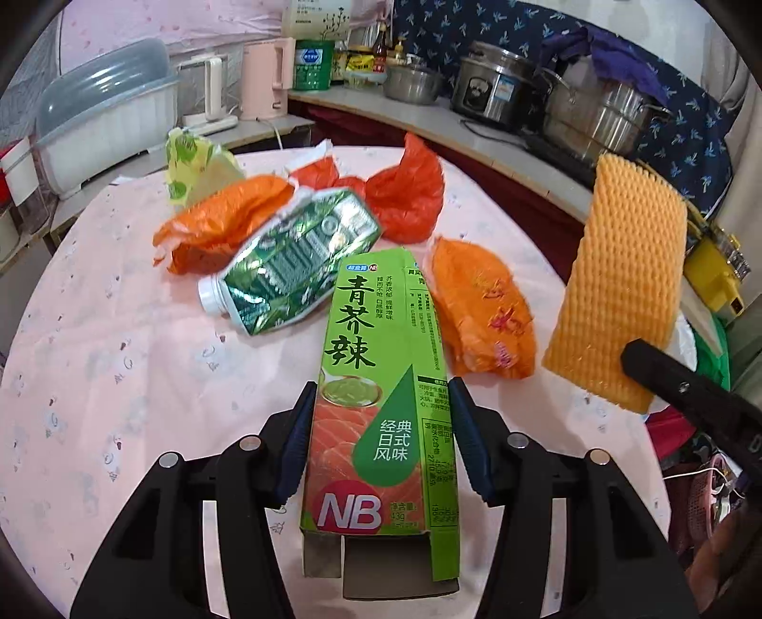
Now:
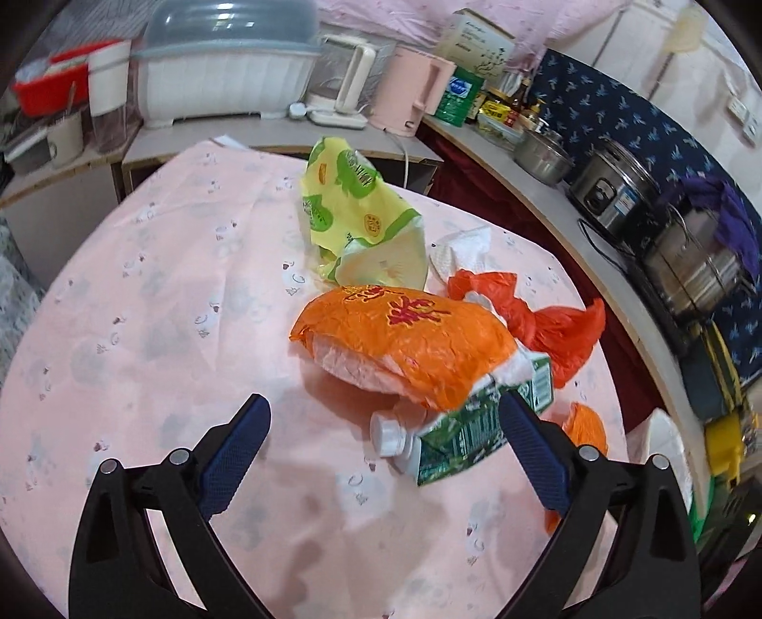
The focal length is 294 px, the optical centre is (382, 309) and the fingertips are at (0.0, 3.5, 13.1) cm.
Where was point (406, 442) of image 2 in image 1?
[218, 290]
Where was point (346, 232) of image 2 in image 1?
[192, 188]
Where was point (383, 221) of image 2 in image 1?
[204, 164]
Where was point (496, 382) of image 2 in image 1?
[287, 221]
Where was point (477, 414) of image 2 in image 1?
[276, 251]
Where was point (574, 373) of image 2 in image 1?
[435, 217]
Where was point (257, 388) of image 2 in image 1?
[142, 311]
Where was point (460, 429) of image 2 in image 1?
[262, 266]
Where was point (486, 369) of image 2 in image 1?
[269, 213]
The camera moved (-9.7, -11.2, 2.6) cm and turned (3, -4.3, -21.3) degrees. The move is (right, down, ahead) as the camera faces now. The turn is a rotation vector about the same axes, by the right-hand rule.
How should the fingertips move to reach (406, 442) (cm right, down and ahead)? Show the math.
Match in image 1: (218, 290)
Lens distortion: too large to triangulate
Depth by eye ≈ 15.0 cm
Right of the camera ≈ 1.4 cm
Down from the camera ≈ 7.4 cm
From the fingertips = (right, down, depth) − fingertips = (1.4, 7.4, 15.0) − (0.0, 3.5, 13.1) = (1.4, 3.9, 1.9) cm
Between the fingers? no
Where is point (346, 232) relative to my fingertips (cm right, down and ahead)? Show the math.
Match in image 1: (192, 188)
Lens distortion: too large to triangulate
Depth by eye ≈ 24.0 cm
Right of the camera = (x − centre x) × depth / focal length = (346 − 382) × 24.0 / 294 = -2.9 cm
Down from the camera = (y − centre y) × depth / focal length = (232 − 309) × 24.0 / 294 = -6.3 cm
From the fingertips = (right, down, depth) − fingertips = (-2.9, -6.3, 24.0) − (0.0, 3.5, 13.1) = (-2.9, -9.8, 10.9) cm
Between the fingers? no
